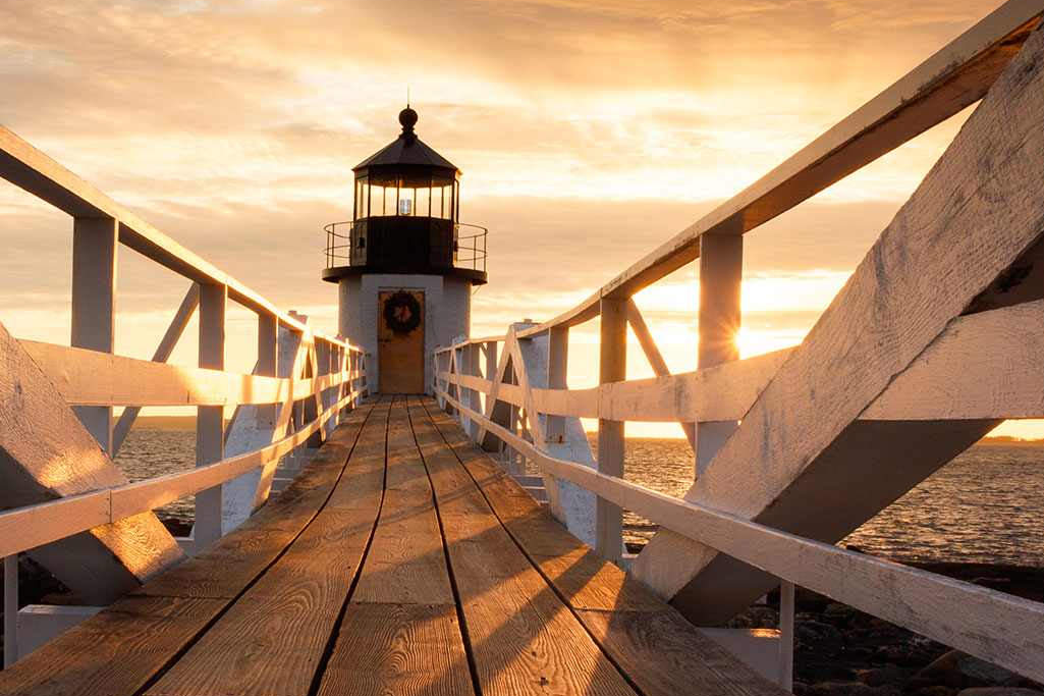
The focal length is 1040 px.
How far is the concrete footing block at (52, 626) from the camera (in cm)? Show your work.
Edge pixels: (16, 655), (96, 607)
Actual span ≈ 26.6 cm
Span in the image = √((96 − 16)² + (655 − 607)²) = 93 px
Distance from the camera = focal length × actual span / span in the image = 1040 × 26.6 / 93 = 297.5 cm
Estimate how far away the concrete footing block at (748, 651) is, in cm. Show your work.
Edge pixels: (697, 627), (779, 682)
Actual span ≈ 28.7 cm
Span in the image = √((779 − 697)² + (682 − 627)²) = 99 px
Distance from the camera = focal length × actual span / span in the image = 1040 × 28.7 / 99 = 301.5 cm
